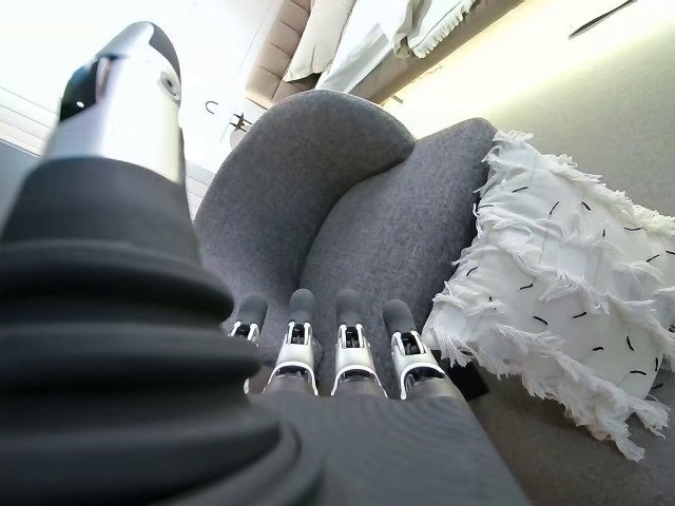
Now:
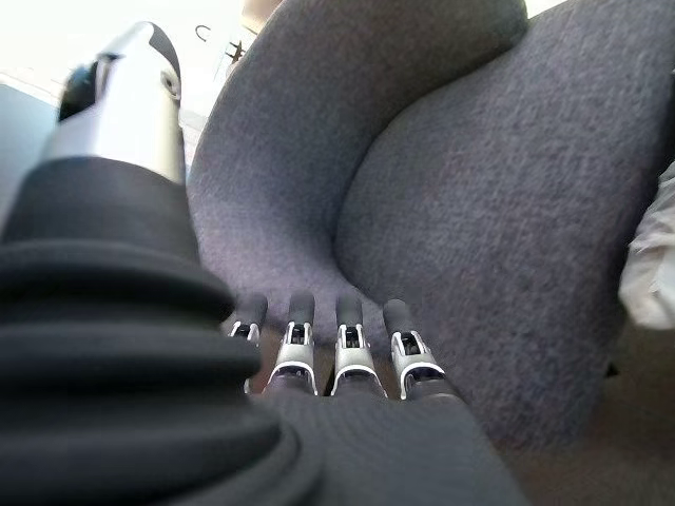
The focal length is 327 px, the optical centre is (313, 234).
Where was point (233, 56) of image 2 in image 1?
[236, 124]
